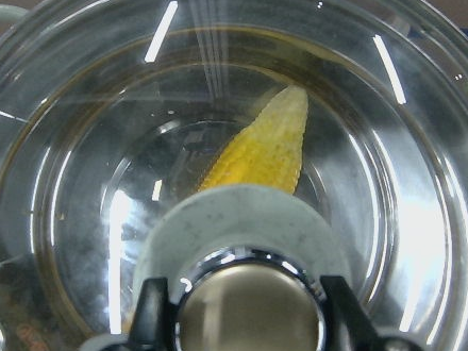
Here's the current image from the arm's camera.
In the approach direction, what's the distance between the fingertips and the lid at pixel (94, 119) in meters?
0.083 metres
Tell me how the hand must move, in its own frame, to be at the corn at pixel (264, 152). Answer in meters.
right: 0.016 metres, then up: 0.038 metres, then forward: 0.083 metres
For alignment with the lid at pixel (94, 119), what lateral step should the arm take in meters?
left: 0.067 metres
